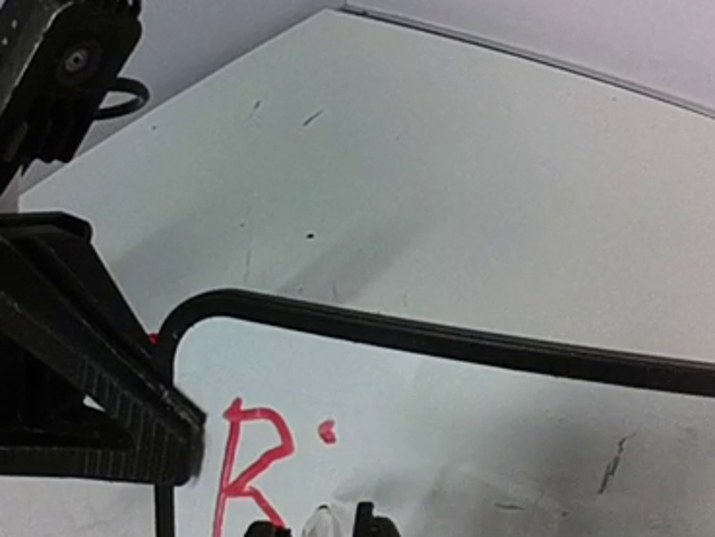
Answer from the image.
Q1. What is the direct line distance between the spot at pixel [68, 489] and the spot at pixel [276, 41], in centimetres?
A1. 51.7 centimetres

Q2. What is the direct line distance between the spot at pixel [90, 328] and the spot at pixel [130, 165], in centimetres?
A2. 41.9 centimetres

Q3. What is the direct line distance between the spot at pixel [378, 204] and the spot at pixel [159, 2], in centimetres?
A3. 31.2 centimetres

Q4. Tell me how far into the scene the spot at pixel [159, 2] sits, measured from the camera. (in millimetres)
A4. 585 millimetres

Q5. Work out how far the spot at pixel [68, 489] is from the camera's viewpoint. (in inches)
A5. 12.9 inches

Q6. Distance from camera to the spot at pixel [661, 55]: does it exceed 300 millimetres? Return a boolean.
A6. True

